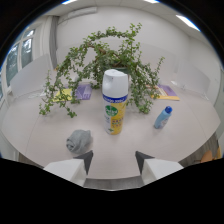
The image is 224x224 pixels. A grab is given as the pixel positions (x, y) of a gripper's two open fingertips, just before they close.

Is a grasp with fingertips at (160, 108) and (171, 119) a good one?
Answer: Yes

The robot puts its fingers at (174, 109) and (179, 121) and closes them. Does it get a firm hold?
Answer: No

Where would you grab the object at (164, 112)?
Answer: [[164, 107], [168, 121]]

